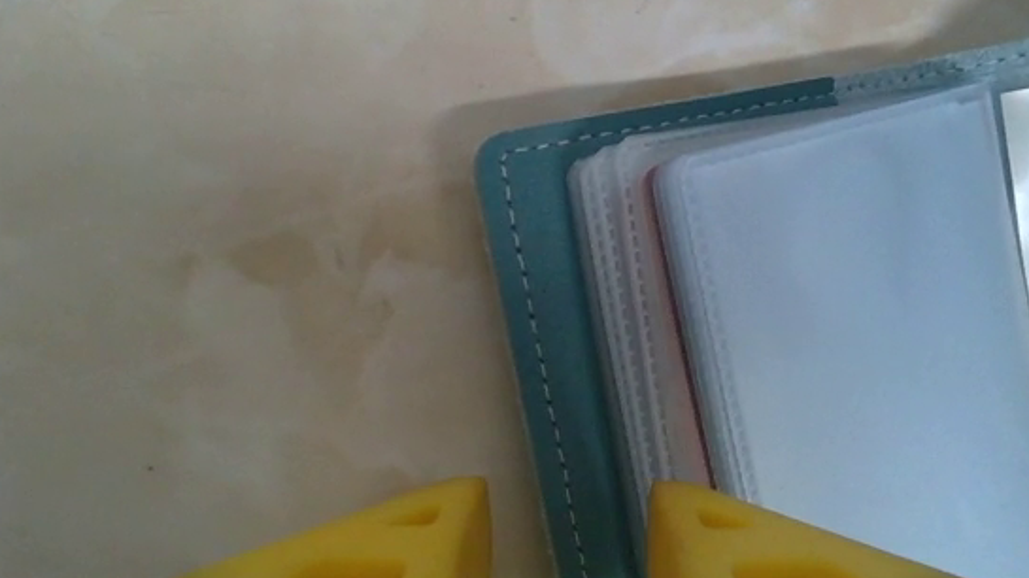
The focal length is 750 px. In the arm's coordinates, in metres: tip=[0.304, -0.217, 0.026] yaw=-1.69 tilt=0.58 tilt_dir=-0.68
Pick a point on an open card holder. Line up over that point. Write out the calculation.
Open card holder: pixel (533, 354)
Where the gripper would land: (547, 496)
Gap right in the picture ≈ -0.002 m
Gap up in the picture ≈ 0.020 m
Picture right, in the arm's axes = (cos(yaw), sin(yaw)) = (cos(-1.69), sin(-1.69)) = (-0.119, -0.993)
Picture up, in the arm's axes = (-sin(yaw), cos(yaw)) = (0.993, -0.119)
Move = gap right * picture right + gap up * picture up = -0.002 * (-0.119, -0.993) + 0.020 * (0.993, -0.119) = (0.020, 0.000) m
Target = tip + move = (0.304, -0.217) + (0.020, 0.000) = (0.324, -0.217) m
Distance to move = sqrt(0.020^2 + 0.000^2) = 0.02000 m
Already lined up (within 0.02 m)? 0.02000 >= 0.02, so no
